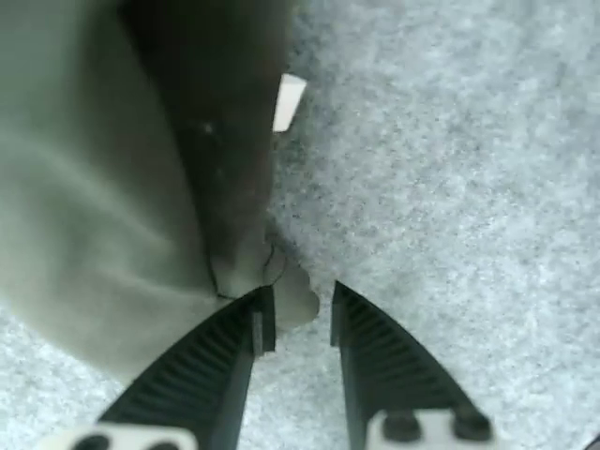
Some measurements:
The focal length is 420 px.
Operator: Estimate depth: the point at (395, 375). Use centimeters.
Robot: 9.3 cm.
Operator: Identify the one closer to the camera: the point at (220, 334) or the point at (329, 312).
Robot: The point at (220, 334).
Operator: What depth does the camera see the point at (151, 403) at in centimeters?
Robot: 8.4 cm.
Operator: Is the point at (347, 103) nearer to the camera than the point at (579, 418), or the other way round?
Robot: The point at (347, 103).
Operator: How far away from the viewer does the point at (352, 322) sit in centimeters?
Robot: 11.4 cm.
